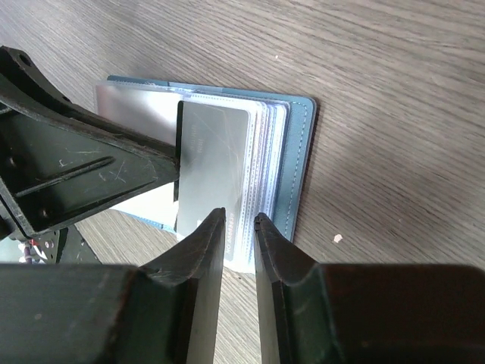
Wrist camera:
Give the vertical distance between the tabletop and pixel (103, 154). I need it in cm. around 5.6 centimetres
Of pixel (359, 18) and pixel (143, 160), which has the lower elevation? pixel (359, 18)
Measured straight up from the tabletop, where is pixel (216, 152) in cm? around 1.5 centimetres
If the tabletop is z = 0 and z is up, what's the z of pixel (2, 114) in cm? around 9.2 centimetres
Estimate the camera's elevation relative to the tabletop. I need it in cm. around 13.6 centimetres
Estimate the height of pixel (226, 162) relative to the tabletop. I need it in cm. around 1.5 centimetres
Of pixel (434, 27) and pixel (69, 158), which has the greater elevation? pixel (69, 158)
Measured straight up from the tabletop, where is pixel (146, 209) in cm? around 1.6 centimetres
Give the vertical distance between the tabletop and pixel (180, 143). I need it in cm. around 1.6 centimetres
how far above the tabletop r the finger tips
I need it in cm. around 2.4 centimetres
